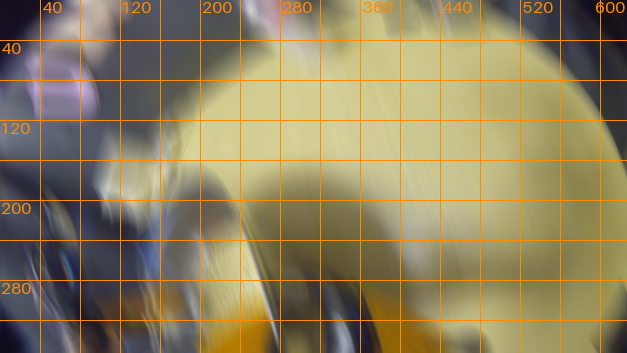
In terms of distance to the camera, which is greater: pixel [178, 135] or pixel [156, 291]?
Pixel [178, 135].
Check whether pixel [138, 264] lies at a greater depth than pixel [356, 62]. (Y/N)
Y.
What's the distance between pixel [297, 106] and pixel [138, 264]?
About 60.1 cm.
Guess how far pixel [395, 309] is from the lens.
About 10.4 cm.
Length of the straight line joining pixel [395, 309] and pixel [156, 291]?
About 32.0 cm.
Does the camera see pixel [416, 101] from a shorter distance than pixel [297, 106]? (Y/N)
Y.
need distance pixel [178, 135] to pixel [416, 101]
About 60.5 cm.
